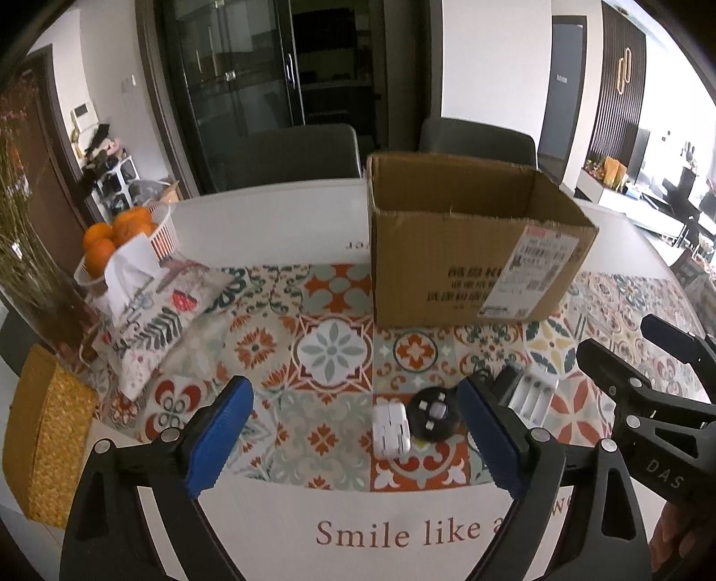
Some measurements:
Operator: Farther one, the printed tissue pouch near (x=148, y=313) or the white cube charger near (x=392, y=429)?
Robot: I'd go with the printed tissue pouch.
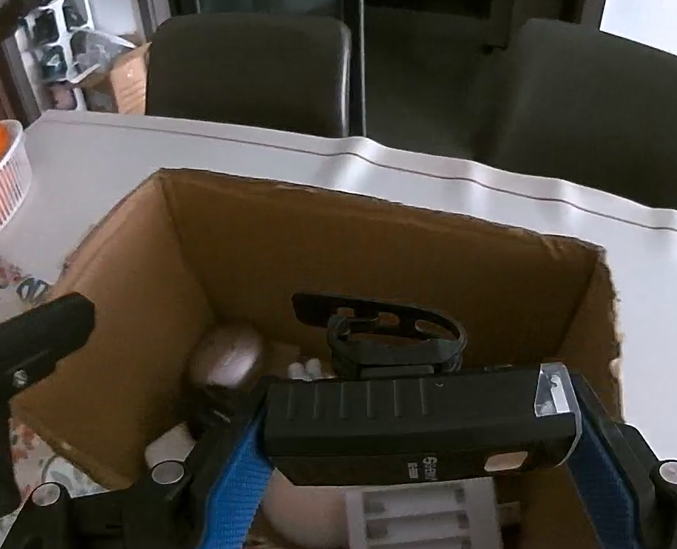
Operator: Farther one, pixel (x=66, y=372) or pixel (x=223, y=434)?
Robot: I'd go with pixel (x=66, y=372).
